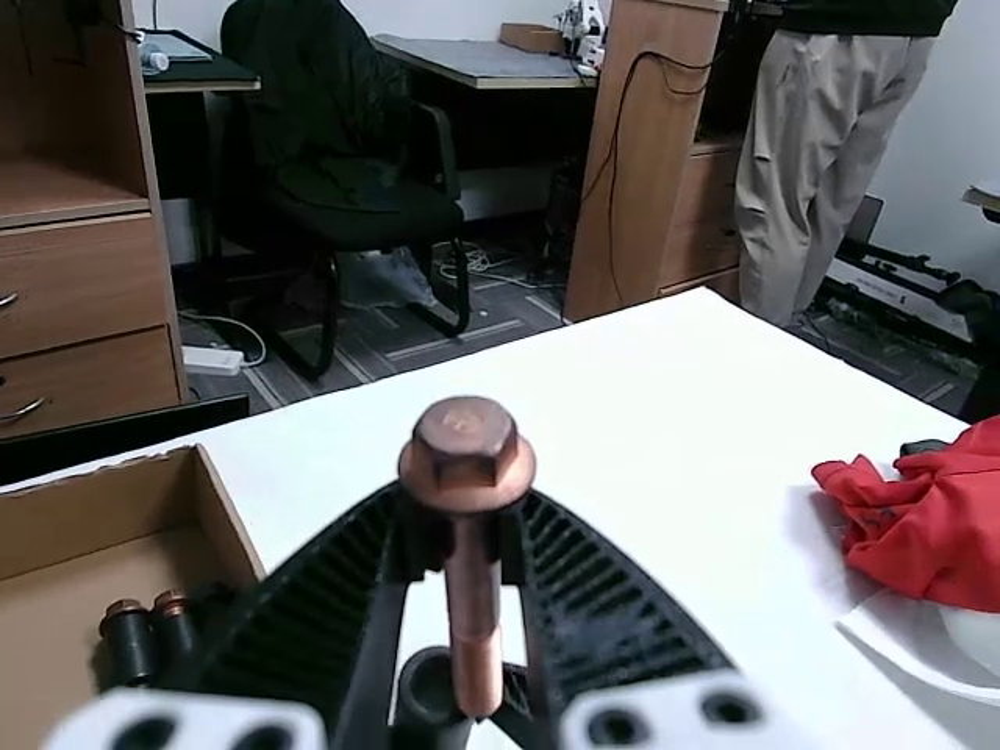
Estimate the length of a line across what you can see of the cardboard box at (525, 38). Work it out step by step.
Real size ≈ 20.7 cm
Edges: (500, 38), (561, 38)
Apparent size = 561 - 500 = 61 px
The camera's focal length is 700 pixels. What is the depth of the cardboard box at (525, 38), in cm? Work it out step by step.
Distance from the camera = focal length * real size / apparent size = 700 * 20.7 / 61 = 237.5 cm
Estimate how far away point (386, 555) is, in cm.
10.8
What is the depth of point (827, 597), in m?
0.420
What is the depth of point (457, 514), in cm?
11.8
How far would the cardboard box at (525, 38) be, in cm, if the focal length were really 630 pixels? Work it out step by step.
Distance from the camera = focal length * real size / apparent size = 630 * 20.7 / 61 = 213.8 cm
